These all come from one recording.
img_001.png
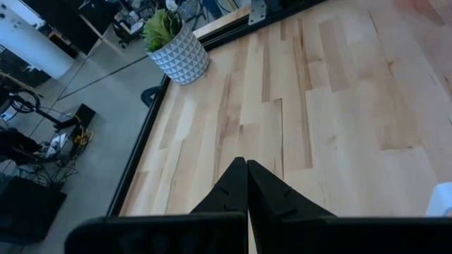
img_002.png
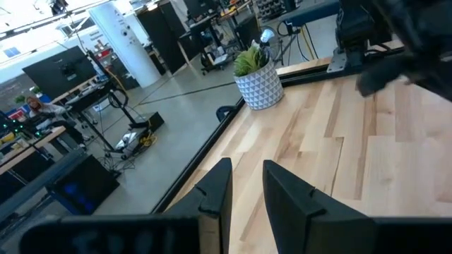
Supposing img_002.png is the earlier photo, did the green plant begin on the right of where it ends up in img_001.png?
yes

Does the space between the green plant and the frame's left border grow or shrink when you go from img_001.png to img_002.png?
grow

